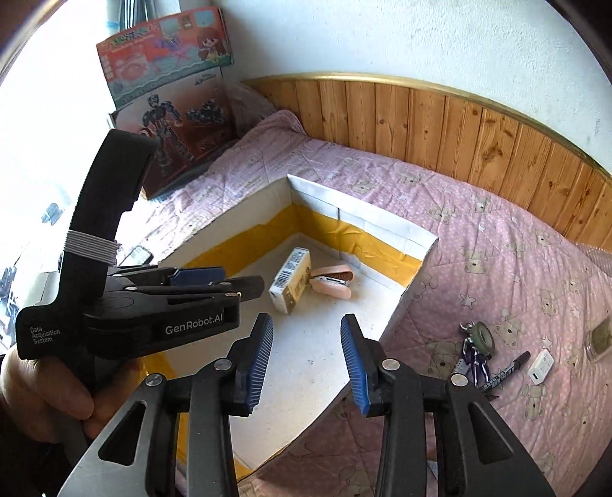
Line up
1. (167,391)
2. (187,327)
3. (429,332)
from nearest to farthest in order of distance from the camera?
(167,391) < (187,327) < (429,332)

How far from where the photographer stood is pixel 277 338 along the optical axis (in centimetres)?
28.7

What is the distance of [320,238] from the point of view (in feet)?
1.18

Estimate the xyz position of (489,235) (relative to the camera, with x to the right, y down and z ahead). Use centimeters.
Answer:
(35.5, -4.6, 35.4)

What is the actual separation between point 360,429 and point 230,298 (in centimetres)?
20.9

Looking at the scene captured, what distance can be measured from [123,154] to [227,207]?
17.79 inches

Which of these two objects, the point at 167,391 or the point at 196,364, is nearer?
the point at 167,391

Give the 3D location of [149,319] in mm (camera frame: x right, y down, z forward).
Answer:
(-61, 24, 76)

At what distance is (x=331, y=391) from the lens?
0.773 feet

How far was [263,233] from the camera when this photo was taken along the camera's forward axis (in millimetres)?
339

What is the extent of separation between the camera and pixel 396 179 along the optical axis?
0.50 m

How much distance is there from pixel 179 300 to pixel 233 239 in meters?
0.21

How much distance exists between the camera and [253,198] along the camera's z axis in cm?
29.5

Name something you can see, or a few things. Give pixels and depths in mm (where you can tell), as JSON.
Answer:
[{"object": "black marker", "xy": [505, 373]}, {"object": "barcode", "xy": [281, 279], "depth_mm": 282}, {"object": "glass bottle", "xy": [601, 337]}, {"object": "small white adapter", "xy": [541, 367]}, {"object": "pink stapler", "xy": [331, 283], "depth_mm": 303}, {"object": "white cardboard box", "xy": [383, 226], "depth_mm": 251}]

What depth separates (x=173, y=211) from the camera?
527mm

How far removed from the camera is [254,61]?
1.970ft

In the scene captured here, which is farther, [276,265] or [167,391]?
[276,265]

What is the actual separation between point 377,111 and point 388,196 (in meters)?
0.26
